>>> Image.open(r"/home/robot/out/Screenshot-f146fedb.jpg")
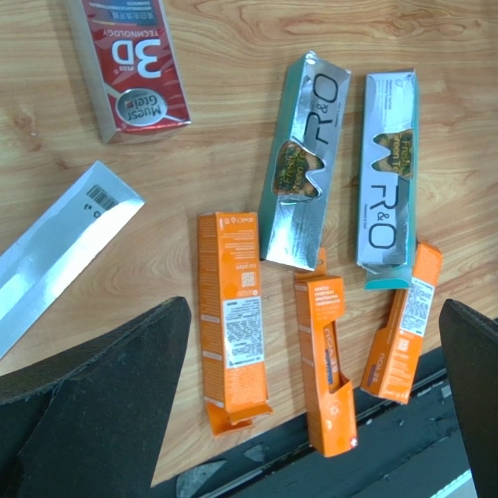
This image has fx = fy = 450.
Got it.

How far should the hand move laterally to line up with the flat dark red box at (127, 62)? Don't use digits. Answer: thirteen centimetres left
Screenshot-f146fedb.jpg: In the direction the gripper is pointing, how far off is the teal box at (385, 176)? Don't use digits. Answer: twenty-five centimetres
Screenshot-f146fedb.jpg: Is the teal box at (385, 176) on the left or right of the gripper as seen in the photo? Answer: right
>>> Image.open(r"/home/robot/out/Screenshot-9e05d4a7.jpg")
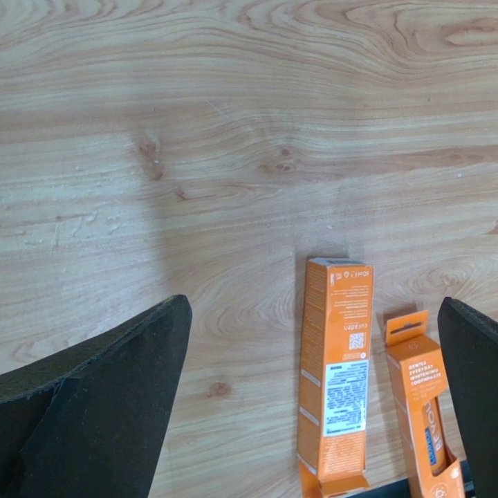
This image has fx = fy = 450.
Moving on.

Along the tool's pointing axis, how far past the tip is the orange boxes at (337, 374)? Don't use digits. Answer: six centimetres
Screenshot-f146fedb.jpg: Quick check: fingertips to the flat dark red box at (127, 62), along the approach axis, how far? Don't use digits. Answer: twenty-two centimetres
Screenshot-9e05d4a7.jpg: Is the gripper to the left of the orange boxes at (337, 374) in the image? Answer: yes
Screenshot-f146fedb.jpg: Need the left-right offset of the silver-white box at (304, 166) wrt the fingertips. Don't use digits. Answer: one centimetre left
